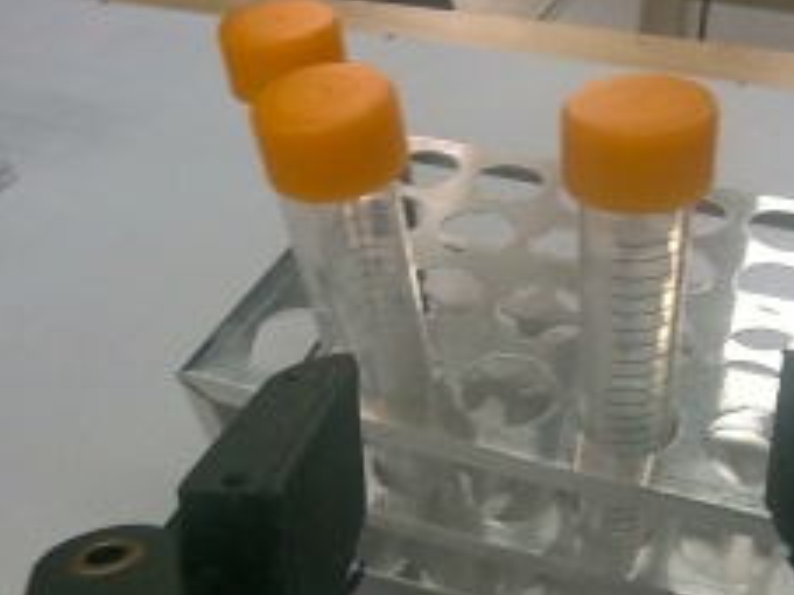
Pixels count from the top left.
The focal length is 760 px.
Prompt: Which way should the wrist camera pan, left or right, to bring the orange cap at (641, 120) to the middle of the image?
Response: right

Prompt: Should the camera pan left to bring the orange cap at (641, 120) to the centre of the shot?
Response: no

